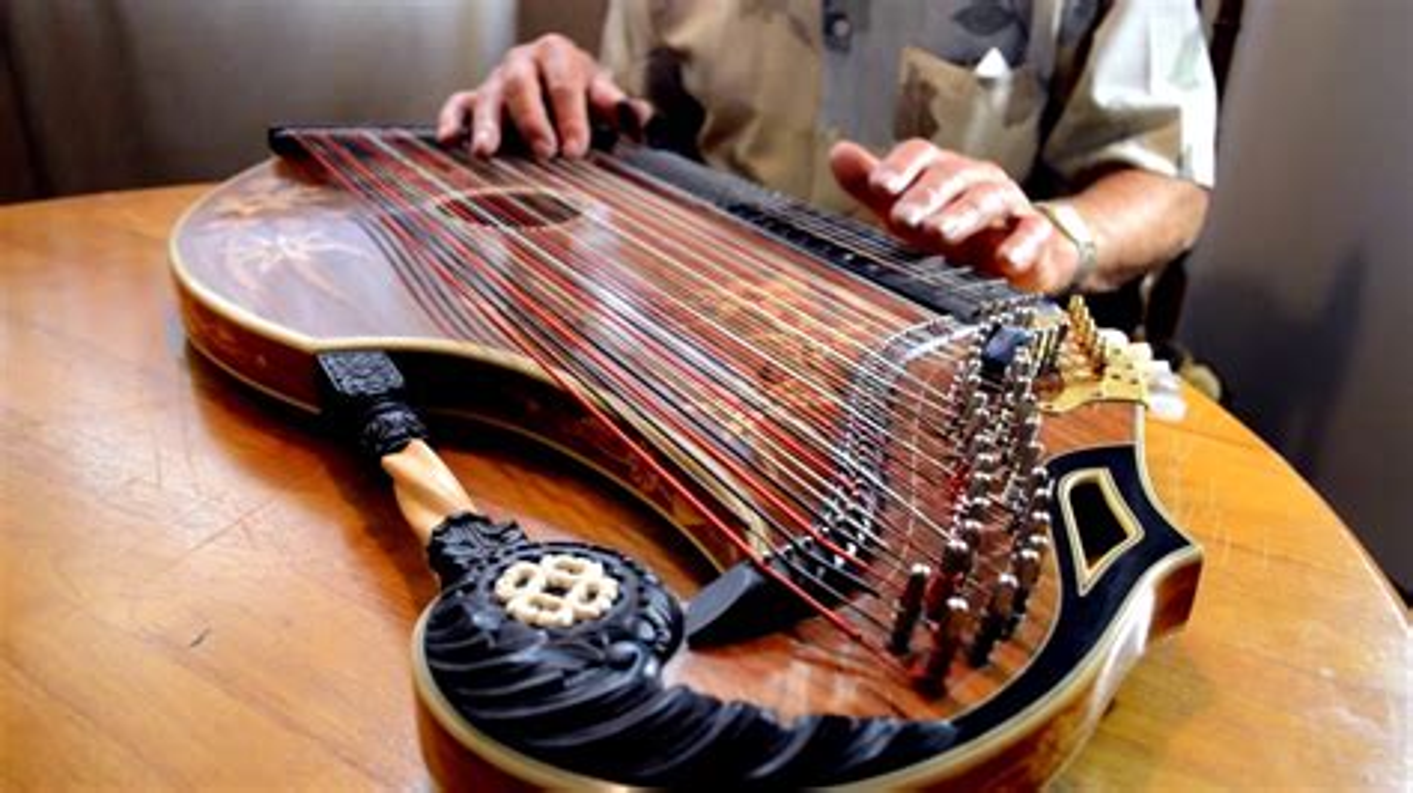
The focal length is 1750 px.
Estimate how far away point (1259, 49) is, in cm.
146.2
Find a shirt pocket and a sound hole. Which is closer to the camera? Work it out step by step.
Shirt pocket: at (970, 111), depth ≈ 118.2 cm
Sound hole: at (508, 210), depth ≈ 99.5 cm
Compare the depths: 99.5 < 118.2
Closer to the camera: sound hole
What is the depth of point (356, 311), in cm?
85.7
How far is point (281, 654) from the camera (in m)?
0.722
